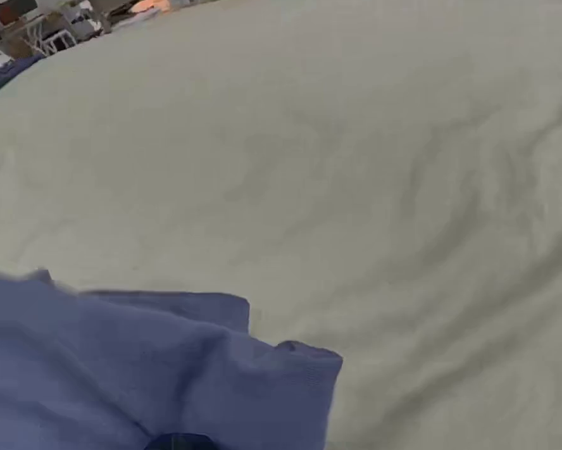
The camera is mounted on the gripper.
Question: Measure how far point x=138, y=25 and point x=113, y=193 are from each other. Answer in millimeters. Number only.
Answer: 887

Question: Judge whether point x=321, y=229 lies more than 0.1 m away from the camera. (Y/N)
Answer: Y

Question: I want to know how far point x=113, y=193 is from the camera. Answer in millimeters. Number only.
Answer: 228

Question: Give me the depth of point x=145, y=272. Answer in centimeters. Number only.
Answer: 16.9

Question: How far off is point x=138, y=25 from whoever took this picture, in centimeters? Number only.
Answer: 87.4

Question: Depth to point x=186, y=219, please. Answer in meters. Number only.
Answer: 0.193

